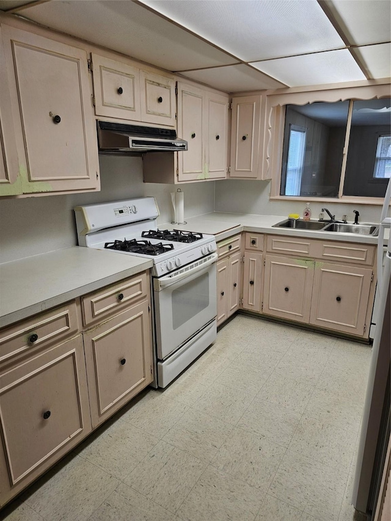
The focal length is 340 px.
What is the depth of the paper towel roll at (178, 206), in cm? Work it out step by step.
Edge pixels: (177, 188), (178, 225)
True size ≈ 32.7 cm
Apparent size = √((178 - 177)² + (225 - 188)²) = 37 px
Depth = focal length × true size / apparent size = 340 × 32.7 / 37 = 300.5 cm
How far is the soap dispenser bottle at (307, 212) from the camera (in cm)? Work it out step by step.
Edge pixels: (308, 203), (306, 220)
True size ≈ 17.6 cm
Apparent size = √((308 - 306)² + (220 - 203)²) = 17 px
Depth = focal length × true size / apparent size = 340 × 17.6 / 17 = 352.0 cm
